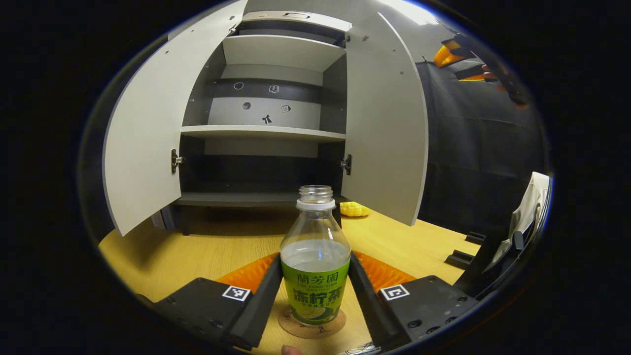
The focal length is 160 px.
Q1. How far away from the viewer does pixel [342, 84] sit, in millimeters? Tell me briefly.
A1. The camera is separated from pixel [342, 84] by 458 mm.

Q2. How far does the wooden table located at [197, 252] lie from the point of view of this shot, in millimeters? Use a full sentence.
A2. The camera sees the wooden table located at [197, 252] at a depth of 258 mm.

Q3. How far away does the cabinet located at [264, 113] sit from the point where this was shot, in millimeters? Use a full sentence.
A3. The camera depth at the cabinet located at [264, 113] is 585 mm.

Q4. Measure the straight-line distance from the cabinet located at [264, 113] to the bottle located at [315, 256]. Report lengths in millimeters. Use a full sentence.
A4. The cabinet located at [264, 113] and the bottle located at [315, 256] sit about 650 mm from each other.

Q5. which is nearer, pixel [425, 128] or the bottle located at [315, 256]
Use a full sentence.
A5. Of pixel [425, 128] and the bottle located at [315, 256], the lower depth value goes to the bottle located at [315, 256].

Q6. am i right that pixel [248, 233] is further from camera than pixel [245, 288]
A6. yes

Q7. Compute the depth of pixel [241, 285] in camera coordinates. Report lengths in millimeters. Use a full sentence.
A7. The estimated depth of pixel [241, 285] from the camera is 76 mm.

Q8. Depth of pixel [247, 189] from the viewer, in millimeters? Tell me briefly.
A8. The camera's distance to pixel [247, 189] comes out to 453 mm.

